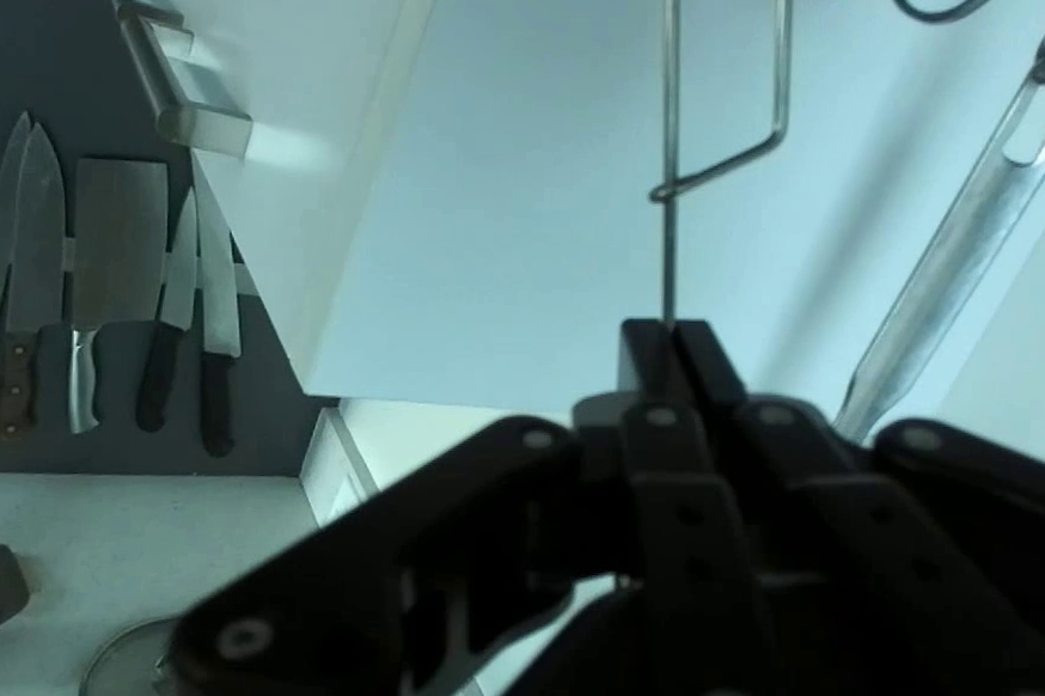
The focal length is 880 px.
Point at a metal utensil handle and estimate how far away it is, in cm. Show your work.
Position in the image: (1001, 184)
Opposite edges: (931, 237), (985, 270)
Apparent size = √((985 − 931)² + (270 − 237)²) = 63 px
True size ≈ 1.9 cm
Depth = focal length × true size ÷ apparent size = 880 × 1.9 ÷ 63 = 26.5 cm
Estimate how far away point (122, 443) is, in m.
0.930
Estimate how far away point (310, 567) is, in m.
0.094
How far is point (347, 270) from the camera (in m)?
0.253
